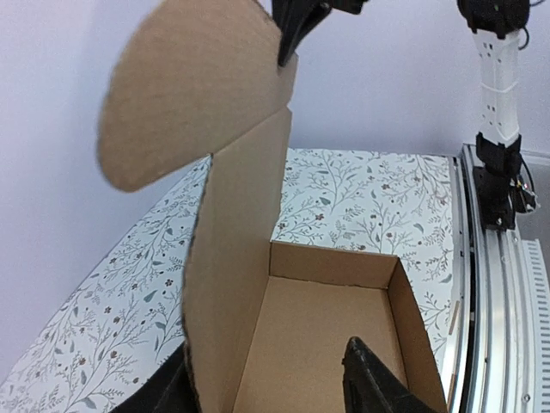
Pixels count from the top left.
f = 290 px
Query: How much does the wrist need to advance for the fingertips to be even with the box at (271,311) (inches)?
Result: The box at (271,311): 8.6 inches.
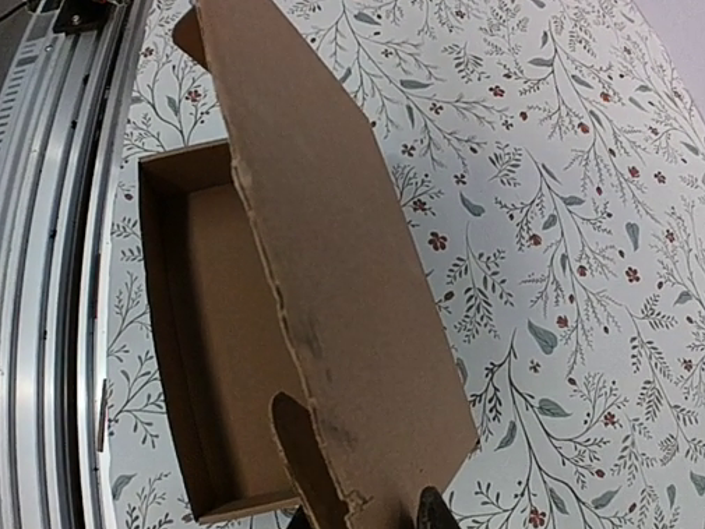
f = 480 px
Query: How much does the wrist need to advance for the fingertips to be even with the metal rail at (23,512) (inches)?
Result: The metal rail at (23,512): 4.1 inches.
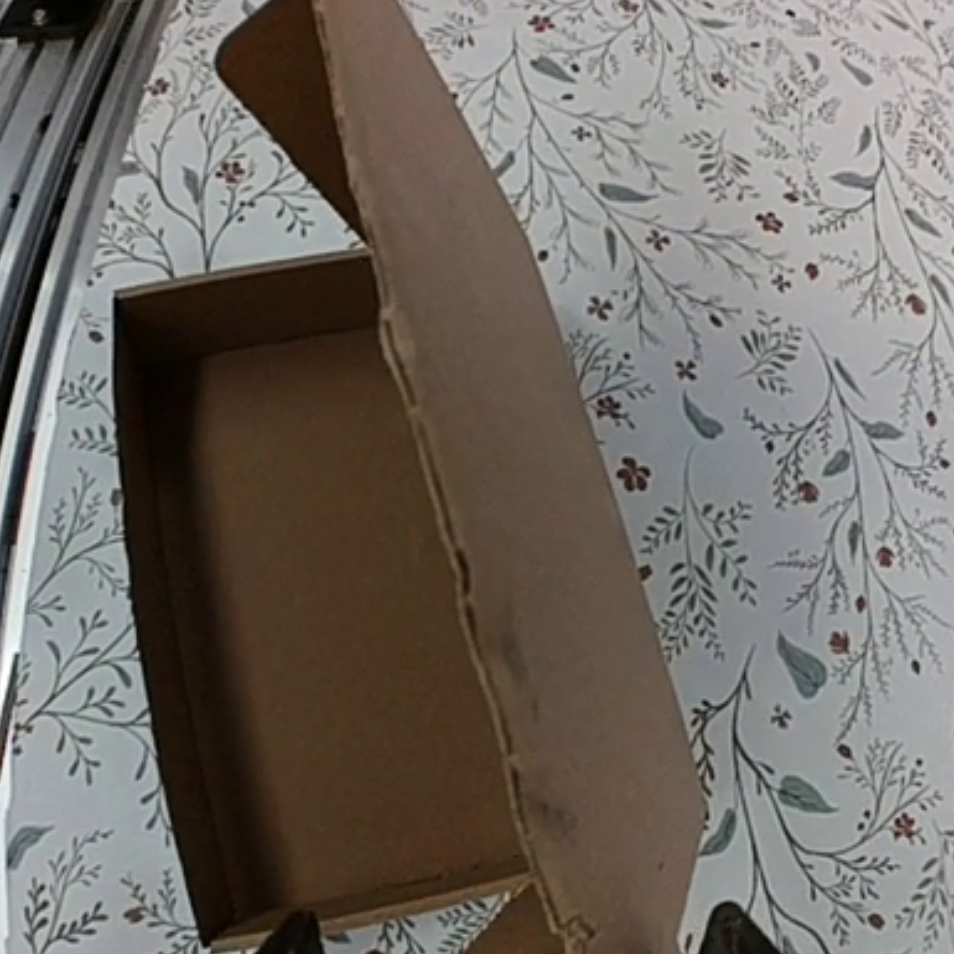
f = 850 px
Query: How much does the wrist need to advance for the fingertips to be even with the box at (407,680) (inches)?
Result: The box at (407,680): 8.7 inches.
